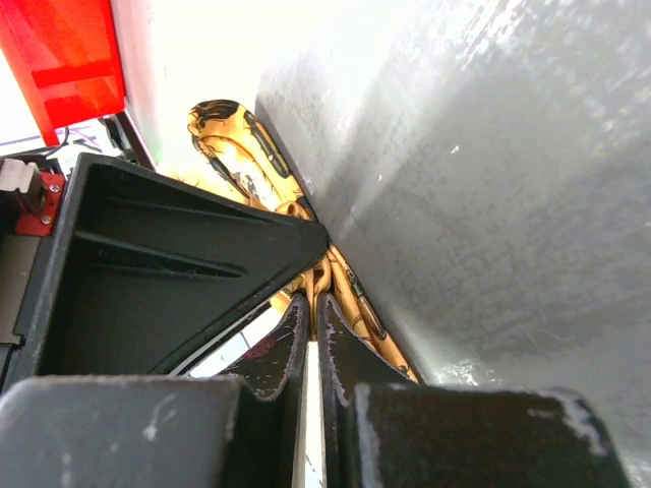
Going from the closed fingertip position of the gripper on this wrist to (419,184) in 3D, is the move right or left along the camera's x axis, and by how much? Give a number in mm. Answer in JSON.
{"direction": "right", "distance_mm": 27}

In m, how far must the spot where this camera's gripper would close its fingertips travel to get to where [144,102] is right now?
0.26

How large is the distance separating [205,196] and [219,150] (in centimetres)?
3.6

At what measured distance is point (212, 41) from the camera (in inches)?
6.62

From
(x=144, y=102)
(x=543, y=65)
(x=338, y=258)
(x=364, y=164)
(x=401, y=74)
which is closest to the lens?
(x=543, y=65)

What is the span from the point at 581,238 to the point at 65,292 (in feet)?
0.39

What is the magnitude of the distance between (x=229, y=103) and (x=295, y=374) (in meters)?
0.11

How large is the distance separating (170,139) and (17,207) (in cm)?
20.3

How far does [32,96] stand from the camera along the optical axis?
0.998ft

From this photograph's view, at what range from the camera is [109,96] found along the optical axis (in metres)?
0.35

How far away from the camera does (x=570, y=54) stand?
0.06 m

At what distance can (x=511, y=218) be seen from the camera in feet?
0.27

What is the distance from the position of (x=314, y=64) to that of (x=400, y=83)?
0.114ft

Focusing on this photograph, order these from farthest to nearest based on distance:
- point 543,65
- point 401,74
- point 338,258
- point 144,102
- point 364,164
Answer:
point 144,102 > point 338,258 > point 364,164 > point 401,74 > point 543,65

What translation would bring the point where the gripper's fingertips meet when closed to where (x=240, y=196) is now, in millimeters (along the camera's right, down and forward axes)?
(-29, -40, 5)

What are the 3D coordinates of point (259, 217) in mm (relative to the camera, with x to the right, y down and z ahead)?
(-22, -10, 136)

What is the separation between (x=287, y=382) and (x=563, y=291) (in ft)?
0.18

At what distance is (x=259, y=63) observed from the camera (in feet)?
0.46

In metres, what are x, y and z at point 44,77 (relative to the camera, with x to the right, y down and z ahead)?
(-0.215, -0.130, 0.301)

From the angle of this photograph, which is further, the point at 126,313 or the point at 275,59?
the point at 275,59

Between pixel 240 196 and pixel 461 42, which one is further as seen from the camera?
pixel 240 196

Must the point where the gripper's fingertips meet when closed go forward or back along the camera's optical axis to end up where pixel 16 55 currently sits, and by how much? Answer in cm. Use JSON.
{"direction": "forward", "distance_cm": 12.9}

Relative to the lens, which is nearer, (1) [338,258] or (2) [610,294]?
(2) [610,294]

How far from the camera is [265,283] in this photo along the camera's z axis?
0.13 metres

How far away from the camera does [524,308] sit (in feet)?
0.28

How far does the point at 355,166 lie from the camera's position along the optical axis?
11.8cm

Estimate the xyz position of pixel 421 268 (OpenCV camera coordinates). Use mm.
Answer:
(27, 6, 110)
